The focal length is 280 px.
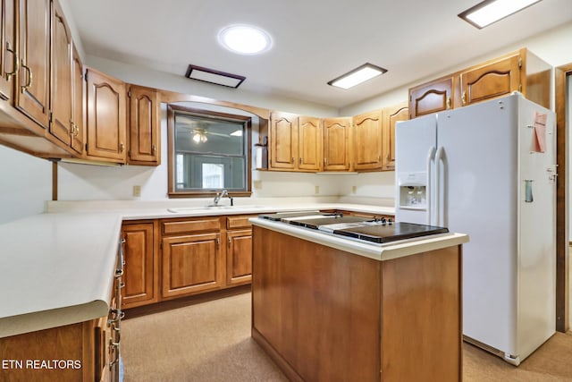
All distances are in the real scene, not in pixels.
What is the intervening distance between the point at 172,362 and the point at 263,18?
2516 millimetres

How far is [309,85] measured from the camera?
3.49 m

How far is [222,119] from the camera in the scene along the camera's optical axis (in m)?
3.44

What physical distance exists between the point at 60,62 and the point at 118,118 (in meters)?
0.96

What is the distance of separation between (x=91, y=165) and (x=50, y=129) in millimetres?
1451

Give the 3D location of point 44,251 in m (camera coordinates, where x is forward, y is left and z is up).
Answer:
(1.04, 0.91, -0.23)

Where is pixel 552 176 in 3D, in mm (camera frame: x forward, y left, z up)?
(2037, -1966, 105)

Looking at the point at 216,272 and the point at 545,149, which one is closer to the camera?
the point at 545,149

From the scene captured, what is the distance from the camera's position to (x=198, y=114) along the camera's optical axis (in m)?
3.25

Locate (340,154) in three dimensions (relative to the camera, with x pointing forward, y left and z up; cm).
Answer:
(381, -76, 50)

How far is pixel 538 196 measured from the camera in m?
1.89

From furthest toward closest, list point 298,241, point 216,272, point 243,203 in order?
point 243,203
point 216,272
point 298,241

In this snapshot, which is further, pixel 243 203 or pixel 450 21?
pixel 243 203

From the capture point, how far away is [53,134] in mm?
1434

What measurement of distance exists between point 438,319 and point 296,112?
129 inches

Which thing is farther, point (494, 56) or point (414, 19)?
point (494, 56)

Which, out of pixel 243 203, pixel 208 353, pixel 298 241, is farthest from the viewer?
pixel 243 203

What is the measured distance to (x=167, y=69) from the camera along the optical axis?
9.68ft

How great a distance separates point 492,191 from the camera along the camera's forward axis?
5.95ft

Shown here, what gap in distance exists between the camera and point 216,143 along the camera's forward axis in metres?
3.44

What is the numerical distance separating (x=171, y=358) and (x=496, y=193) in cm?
240

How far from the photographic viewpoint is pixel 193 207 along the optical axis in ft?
10.4

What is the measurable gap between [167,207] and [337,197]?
8.34ft
